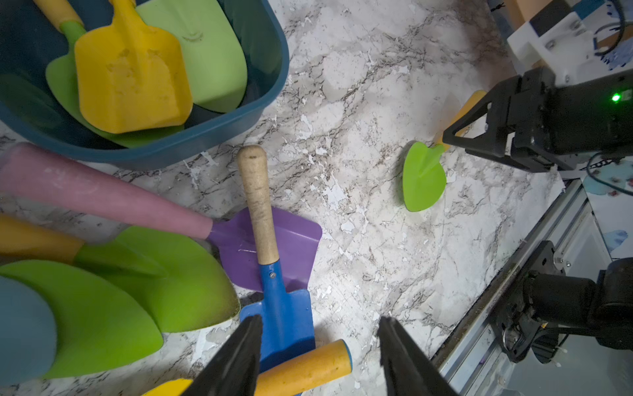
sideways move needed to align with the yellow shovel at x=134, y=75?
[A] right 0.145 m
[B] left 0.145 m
B
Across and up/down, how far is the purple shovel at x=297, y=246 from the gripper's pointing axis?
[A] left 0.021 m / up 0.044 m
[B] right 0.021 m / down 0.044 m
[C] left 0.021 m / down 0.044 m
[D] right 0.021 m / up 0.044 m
C
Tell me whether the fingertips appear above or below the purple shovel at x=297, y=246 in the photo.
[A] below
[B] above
A
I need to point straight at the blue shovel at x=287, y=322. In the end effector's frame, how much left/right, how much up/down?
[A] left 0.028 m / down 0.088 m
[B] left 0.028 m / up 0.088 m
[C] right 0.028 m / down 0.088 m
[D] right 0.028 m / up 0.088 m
A
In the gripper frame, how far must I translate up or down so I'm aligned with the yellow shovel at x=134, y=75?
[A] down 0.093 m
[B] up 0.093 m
B
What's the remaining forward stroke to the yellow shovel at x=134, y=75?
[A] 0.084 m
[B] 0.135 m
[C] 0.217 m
B
